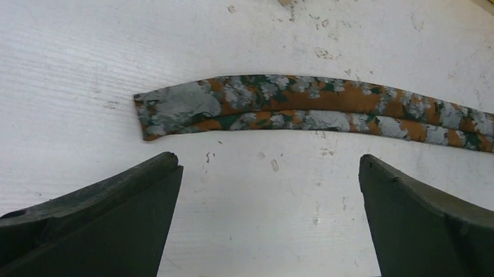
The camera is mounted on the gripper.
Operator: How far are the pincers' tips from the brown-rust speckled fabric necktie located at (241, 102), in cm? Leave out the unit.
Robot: 11.8
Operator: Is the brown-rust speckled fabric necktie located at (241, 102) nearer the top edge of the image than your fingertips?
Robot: yes
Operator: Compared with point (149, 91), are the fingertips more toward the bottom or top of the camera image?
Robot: bottom
